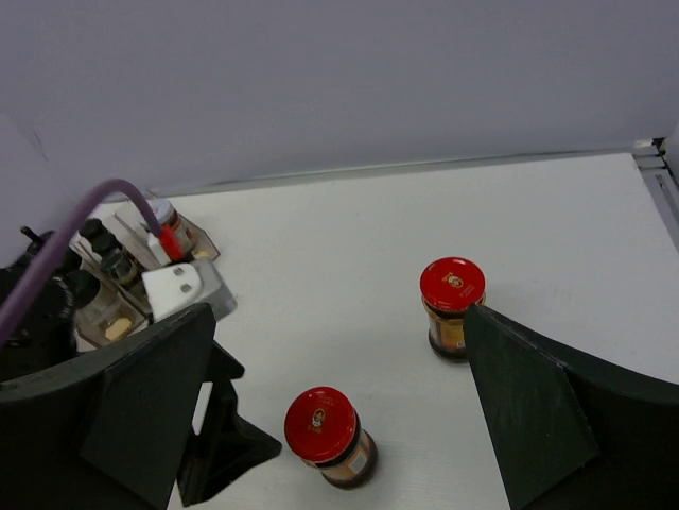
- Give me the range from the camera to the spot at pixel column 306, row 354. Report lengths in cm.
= 56.9
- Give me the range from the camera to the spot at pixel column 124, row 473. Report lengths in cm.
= 9.0
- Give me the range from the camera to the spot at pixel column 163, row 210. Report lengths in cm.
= 69.3
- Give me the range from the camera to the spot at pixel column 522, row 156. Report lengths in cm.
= 73.8
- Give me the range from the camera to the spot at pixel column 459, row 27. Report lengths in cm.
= 58.1
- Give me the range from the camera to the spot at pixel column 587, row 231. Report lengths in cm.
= 58.5
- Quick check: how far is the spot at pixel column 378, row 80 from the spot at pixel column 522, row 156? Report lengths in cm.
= 29.3
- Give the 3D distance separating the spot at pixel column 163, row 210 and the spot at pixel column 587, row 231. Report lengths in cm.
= 65.1
